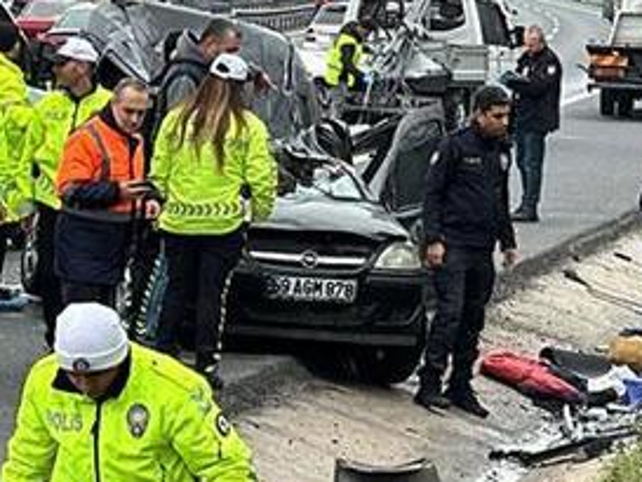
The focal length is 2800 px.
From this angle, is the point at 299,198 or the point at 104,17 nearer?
the point at 299,198

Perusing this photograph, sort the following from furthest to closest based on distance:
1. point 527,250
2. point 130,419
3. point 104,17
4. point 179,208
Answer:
point 527,250, point 104,17, point 179,208, point 130,419

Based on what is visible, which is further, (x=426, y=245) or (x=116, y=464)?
(x=426, y=245)

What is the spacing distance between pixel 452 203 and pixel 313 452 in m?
1.79

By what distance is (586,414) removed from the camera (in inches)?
713

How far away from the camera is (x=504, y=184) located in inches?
641

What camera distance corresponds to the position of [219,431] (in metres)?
8.25

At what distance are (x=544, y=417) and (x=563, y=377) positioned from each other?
2.79 ft

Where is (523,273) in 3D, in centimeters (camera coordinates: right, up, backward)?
(169, -28, -2338)

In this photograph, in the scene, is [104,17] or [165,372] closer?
[165,372]

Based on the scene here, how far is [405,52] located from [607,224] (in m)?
6.05

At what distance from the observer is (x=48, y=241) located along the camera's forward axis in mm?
16486

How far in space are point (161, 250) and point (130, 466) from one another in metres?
6.22

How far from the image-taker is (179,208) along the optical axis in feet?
45.5

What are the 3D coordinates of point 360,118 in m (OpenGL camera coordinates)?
(0.43, 1.33, -30.43)

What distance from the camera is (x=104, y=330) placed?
310 inches

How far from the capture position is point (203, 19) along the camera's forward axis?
782 inches

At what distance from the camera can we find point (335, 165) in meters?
17.9

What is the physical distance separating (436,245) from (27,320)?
3.14 m

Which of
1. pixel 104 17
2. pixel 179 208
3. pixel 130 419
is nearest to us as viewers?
pixel 130 419

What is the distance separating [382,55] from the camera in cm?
3252

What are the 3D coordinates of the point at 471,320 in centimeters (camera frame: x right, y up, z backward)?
(90, -48, -1675)

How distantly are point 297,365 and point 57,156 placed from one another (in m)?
2.20
